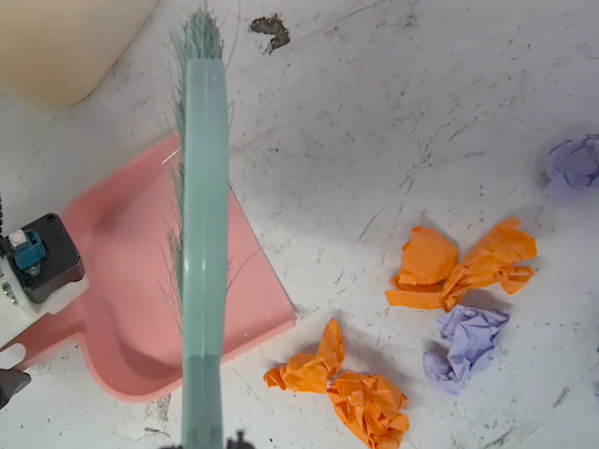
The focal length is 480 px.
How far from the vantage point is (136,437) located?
307mm

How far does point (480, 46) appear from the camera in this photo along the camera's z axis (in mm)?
302

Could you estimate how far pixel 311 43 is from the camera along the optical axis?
1.061 ft

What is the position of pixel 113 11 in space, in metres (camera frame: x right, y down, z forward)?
(-0.139, -0.150, 0.332)

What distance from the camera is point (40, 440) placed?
0.319 metres

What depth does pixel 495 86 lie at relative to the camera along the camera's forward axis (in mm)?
297

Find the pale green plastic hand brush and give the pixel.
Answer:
[204,225]

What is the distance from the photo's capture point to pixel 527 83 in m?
0.294

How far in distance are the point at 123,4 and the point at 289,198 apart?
0.187 meters

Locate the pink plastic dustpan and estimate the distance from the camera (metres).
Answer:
(117, 256), 0.326 metres

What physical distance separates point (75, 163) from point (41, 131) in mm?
48

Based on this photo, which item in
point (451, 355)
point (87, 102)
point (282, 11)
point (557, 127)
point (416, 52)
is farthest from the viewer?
point (87, 102)

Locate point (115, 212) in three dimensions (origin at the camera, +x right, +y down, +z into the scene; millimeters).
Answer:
(-134, -8, 330)

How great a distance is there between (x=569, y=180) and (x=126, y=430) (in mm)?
291

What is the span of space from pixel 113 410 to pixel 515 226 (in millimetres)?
261

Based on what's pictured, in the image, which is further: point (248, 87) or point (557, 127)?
point (248, 87)

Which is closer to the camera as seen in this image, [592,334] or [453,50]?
[592,334]

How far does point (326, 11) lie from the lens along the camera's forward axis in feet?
1.066

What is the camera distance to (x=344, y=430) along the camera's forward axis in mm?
285
